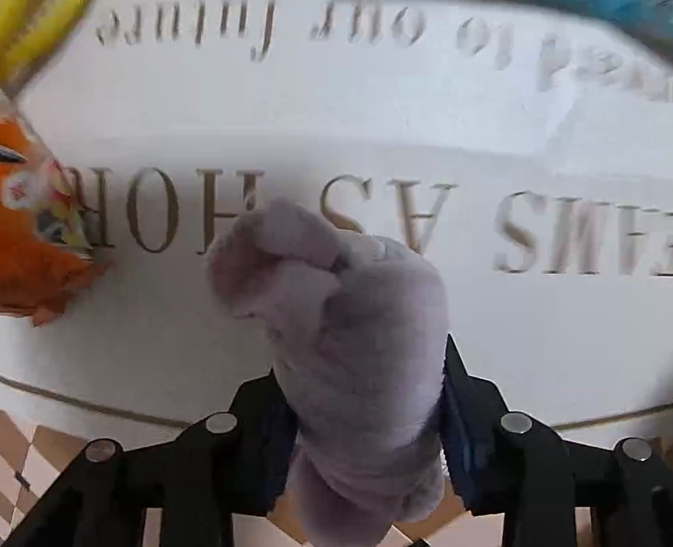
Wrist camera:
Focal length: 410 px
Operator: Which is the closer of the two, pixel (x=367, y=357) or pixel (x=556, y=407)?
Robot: Should be pixel (x=367, y=357).
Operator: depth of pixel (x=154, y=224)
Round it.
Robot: Its depth is about 12 centimeters.
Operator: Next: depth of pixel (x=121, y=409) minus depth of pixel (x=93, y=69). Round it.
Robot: By about 4 centimeters.
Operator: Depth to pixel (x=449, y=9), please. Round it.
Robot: The depth is 10 centimeters.
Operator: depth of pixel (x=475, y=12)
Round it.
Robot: 10 centimeters from the camera.
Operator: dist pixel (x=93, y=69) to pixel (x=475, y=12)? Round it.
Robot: Around 12 centimeters.
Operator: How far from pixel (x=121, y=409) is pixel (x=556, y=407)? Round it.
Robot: They're about 18 centimeters apart.
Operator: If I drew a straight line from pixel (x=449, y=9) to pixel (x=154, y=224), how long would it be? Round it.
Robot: ~11 centimeters
